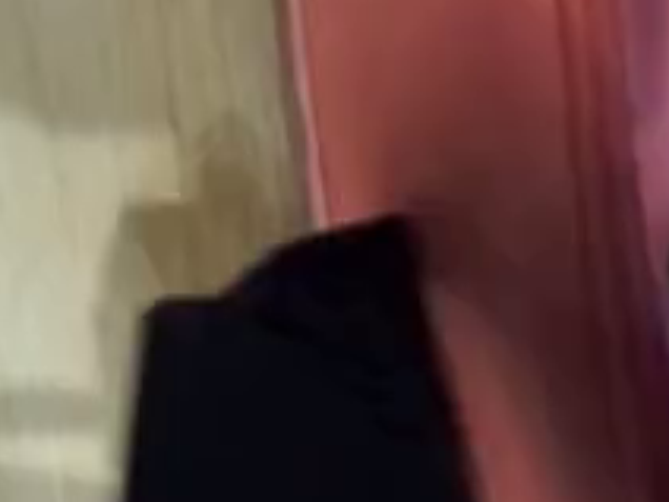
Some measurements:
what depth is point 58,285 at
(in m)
Somewhere near 0.258 m.
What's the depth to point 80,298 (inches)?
Estimated at 10.2 in.
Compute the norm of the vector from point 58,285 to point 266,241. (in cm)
That's roughly 4.8 cm.
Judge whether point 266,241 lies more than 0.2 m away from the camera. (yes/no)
Yes
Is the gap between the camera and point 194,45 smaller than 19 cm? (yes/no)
No
